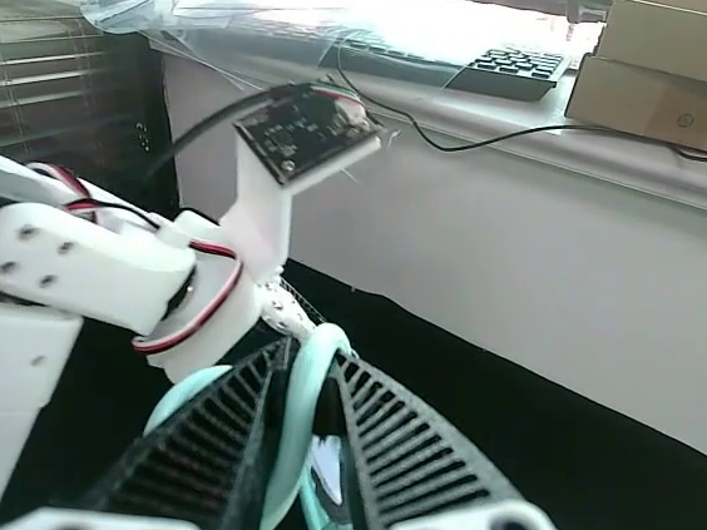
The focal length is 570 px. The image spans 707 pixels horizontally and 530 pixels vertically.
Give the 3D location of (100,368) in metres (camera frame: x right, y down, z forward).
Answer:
(-0.274, 0.113, 0.609)

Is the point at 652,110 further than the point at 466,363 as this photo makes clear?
No

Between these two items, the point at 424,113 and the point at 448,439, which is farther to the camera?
the point at 424,113

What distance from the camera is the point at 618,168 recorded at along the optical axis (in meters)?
0.455

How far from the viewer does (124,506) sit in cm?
8.2

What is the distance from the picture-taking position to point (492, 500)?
87 mm

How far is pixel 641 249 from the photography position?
487 millimetres

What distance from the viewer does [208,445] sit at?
98 millimetres

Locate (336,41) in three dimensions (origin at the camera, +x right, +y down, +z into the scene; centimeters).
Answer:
(-1.7, -22.5, 57.1)

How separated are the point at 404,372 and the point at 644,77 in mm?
359

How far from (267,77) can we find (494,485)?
592 millimetres

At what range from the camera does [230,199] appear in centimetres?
80.1

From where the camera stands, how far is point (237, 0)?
2.063 feet

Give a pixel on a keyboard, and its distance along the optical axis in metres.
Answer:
(510, 69), 0.523 metres

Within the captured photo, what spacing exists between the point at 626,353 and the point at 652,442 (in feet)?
0.303

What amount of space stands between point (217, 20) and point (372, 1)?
21.5cm

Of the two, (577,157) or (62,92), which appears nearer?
(577,157)

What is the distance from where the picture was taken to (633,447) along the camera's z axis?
0.549 meters
